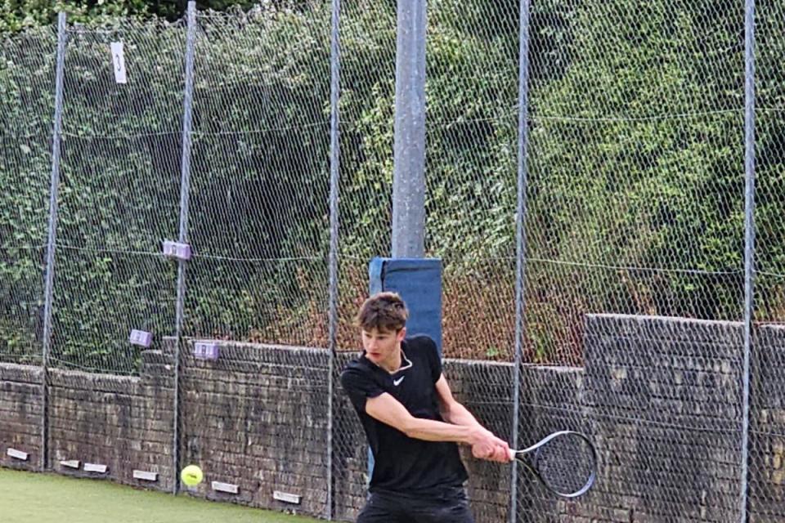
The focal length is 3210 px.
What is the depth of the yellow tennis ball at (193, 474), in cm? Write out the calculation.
Edge pixels: (191, 464), (191, 488)
Physical size ≈ 16.7 cm
Size in pixels = 488 − 464 = 24 px
Depth = focal length × physical size ÷ size in pixels = 3210 × 16.7 ÷ 24 = 2233.6 cm
